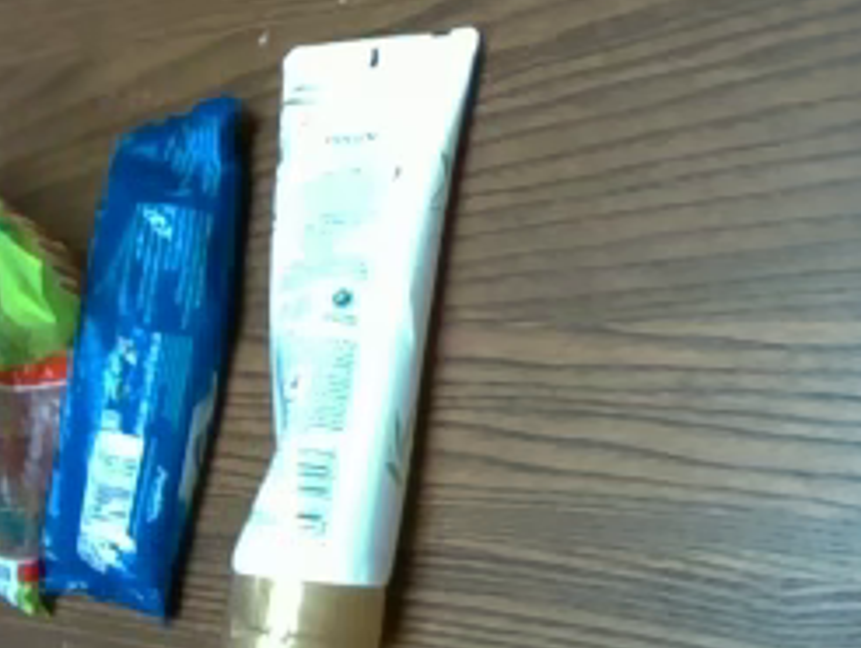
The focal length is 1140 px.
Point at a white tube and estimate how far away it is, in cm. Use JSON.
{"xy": [372, 89], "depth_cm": 39.8}
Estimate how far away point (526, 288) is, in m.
0.371
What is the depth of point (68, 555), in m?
0.395
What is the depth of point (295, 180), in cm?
39.1
